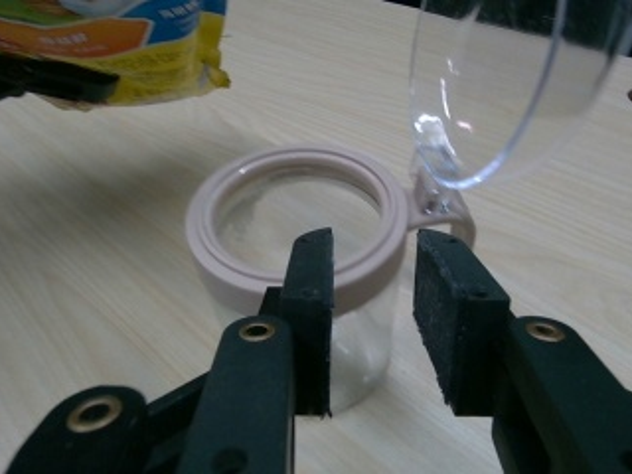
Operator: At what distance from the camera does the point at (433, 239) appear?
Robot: The point at (433, 239) lies at roughly 9.7cm from the camera.
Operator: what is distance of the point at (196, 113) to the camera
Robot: The distance between the camera and the point at (196, 113) comes out to 39.3cm.
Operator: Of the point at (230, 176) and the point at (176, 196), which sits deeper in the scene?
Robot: In terms of distance to the camera, between the point at (230, 176) and the point at (176, 196) the larger belongs to the point at (176, 196).
